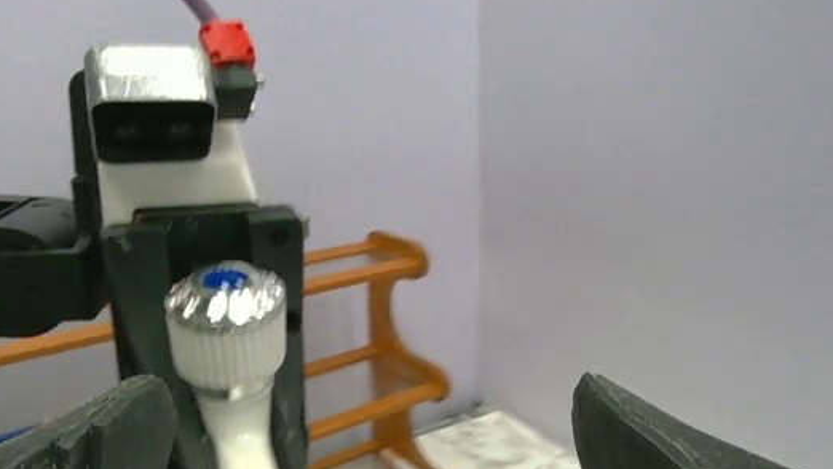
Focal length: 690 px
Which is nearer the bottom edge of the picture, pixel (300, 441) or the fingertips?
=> Pixel (300, 441)
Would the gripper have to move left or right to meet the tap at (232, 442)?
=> Left
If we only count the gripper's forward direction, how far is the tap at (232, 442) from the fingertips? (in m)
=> 0.032 m
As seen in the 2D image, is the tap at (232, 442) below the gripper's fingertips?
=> Yes
